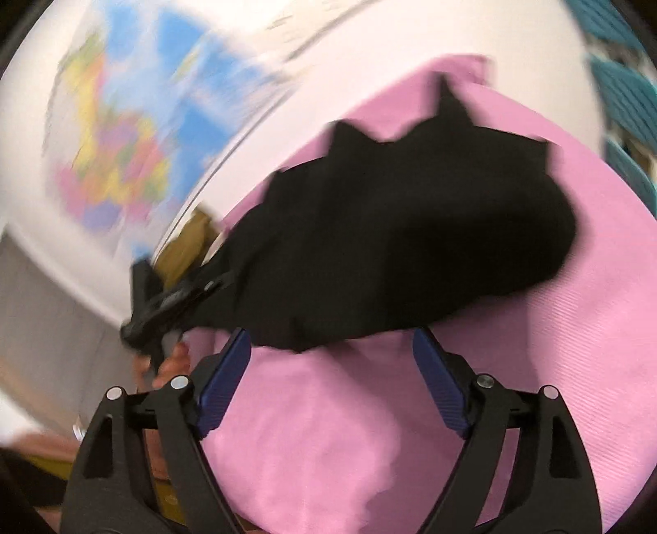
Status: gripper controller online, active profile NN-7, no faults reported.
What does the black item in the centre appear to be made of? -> It appears to be made of fabric.
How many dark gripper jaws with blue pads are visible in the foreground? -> Two jaws
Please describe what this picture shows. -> A black cloth is held up by a dark gripping tool above a pink fabric-covered surface, with a colourful map on the wall behind and two dark gripper jaws in the foreground.
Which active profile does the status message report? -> The active profile is NN-7.
Measure how far the pink cover at x=410, y=431 and the spot at pixel x=398, y=392 are from each other. In inches, please. -> roughly 1.0 inches
Estimate how far from the lens the pink cover at x=410, y=431 is. In inches, please. -> roughly 4.2 inches
